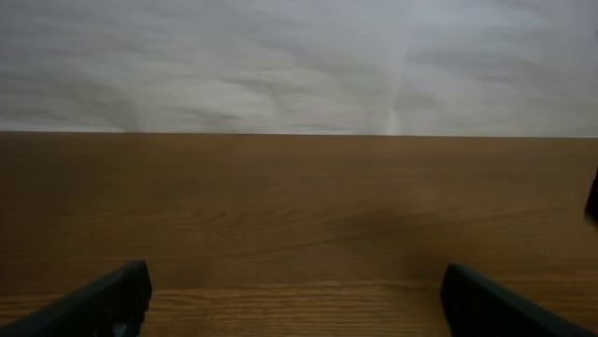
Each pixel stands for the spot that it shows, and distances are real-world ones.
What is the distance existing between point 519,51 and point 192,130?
26.44 inches

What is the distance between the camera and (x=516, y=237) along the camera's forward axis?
0.388 metres

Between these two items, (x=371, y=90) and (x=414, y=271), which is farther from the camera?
(x=371, y=90)

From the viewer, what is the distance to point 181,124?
617mm

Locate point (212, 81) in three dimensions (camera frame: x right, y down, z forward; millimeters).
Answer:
(-155, -167, 579)

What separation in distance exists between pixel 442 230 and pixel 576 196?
0.277 meters

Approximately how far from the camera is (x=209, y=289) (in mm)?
300

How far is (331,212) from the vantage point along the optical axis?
0.416 metres

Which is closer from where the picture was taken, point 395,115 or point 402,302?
point 402,302

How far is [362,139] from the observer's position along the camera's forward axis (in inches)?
24.88

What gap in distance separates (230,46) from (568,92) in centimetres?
71.1

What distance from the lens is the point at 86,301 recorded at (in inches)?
2.87

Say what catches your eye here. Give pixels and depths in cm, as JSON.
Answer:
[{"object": "pale wall", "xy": [299, 56], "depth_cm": 56.8}]

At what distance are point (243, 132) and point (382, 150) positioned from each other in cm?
28.6

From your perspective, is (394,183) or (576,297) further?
(394,183)

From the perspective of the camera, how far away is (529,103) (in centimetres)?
64.8

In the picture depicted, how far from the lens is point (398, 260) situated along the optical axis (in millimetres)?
344

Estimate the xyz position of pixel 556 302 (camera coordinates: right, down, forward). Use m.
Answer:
(0.264, 0.134, 0.302)
